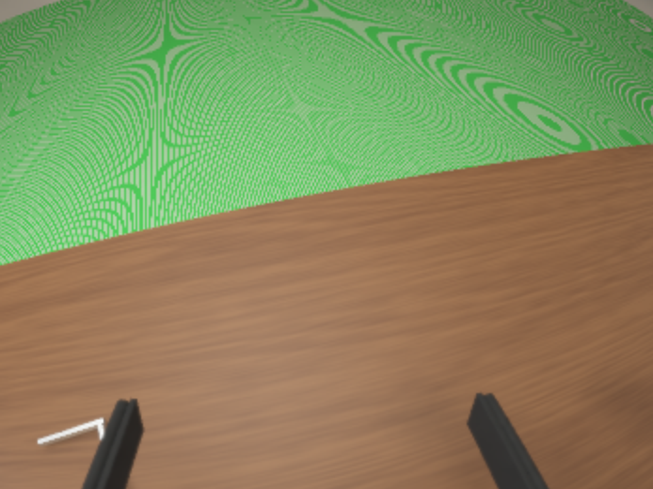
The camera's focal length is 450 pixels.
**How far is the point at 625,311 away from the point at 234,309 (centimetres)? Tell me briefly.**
Estimated: 18.6 centimetres.

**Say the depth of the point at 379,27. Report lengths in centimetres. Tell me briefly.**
Maybe 234.7 centimetres.

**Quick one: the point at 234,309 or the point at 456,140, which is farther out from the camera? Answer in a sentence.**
The point at 456,140 is deeper.

